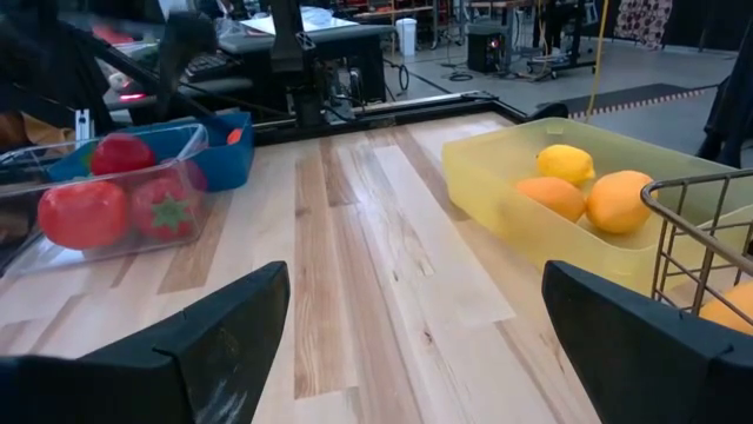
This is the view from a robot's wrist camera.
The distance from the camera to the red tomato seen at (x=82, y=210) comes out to 392 millimetres.
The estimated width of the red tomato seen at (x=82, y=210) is 86 millimetres.
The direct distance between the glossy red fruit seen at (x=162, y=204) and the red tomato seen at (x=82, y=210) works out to 77 millimetres.
